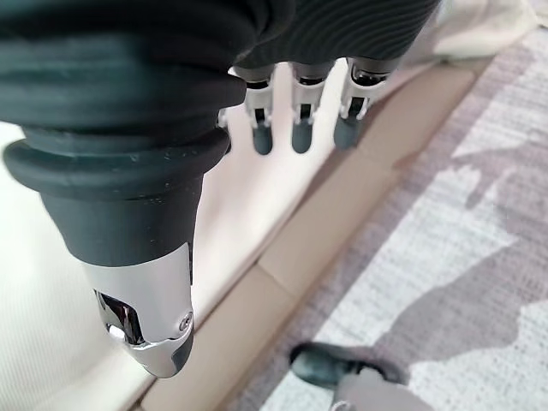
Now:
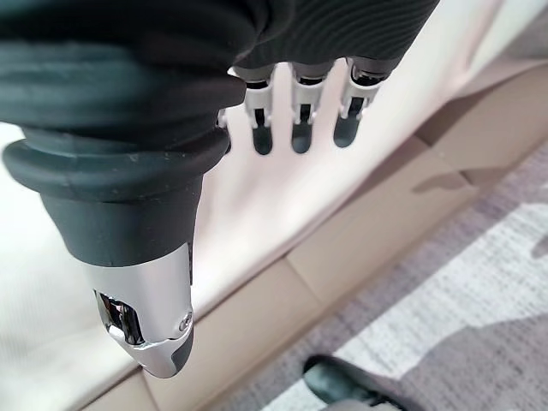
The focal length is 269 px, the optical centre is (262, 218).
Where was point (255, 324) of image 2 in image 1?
[242, 329]
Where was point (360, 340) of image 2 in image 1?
[333, 321]
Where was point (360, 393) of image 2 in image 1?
[341, 366]
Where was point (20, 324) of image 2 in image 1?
[15, 387]
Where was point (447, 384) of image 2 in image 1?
[408, 339]
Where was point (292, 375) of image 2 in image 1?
[280, 370]
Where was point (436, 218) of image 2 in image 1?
[372, 204]
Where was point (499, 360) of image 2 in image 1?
[442, 308]
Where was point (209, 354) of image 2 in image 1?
[205, 368]
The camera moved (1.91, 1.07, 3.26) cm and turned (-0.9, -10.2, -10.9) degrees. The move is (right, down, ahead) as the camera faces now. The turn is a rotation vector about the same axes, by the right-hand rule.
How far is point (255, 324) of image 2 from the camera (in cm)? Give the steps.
In image 1: (242, 329)
Lens distortion: small
Corrected for the turn = (242, 329) rotated by (0.9, 10.2, 10.9) degrees = (270, 322)
Disparity in x = 270 - 255 = 15 px
Pixels from centre = 270 - 262 = 8 px
Depth = (focal length * move right - pixels from centre * move ahead) / disparity = (269 * 1.91 - 8 * 3.26) / 15 = (513.79 - 26.08) / 15 = 487.71 / 15 = 32.5 cm
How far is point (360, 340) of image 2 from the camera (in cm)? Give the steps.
In image 1: (333, 321)
Lens distortion: small
Corrected for the turn = (333, 321) rotated by (0.9, 10.2, 10.9) degrees = (364, 339)
Disparity in x = 364 - 360 = 4 px, too small to triangulate
Depth by eye ~ 50.8 cm
